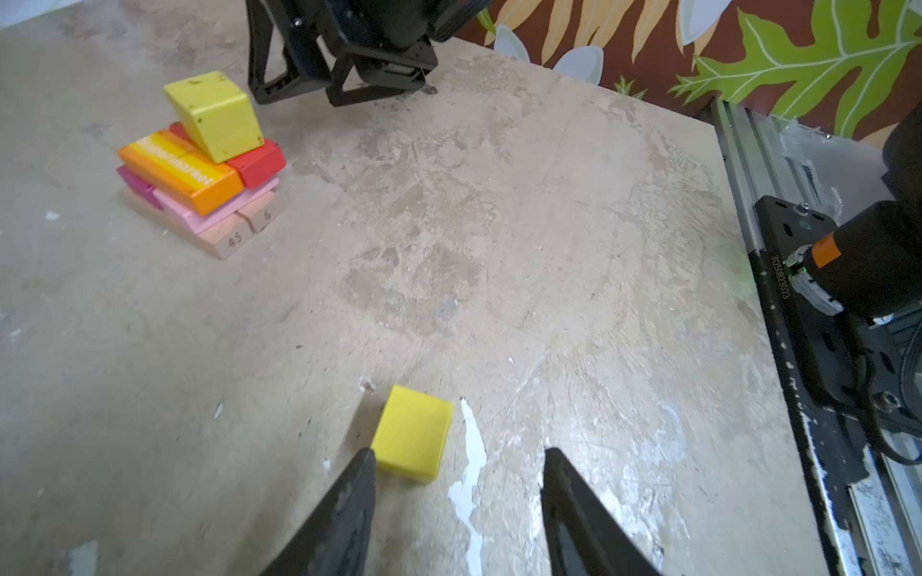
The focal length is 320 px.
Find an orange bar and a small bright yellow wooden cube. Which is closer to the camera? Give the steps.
Orange bar: pixel (183, 169), depth ≈ 17.7 cm
Small bright yellow wooden cube: pixel (411, 433), depth ≈ 13.9 cm
Depths: 13.9 < 17.7
Closer: small bright yellow wooden cube
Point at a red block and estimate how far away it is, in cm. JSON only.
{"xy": [258, 162], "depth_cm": 19.3}
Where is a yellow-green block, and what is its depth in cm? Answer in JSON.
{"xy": [214, 114], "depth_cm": 16.6}
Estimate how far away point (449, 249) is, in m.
0.235
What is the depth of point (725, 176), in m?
0.344
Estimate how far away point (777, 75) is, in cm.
40.9
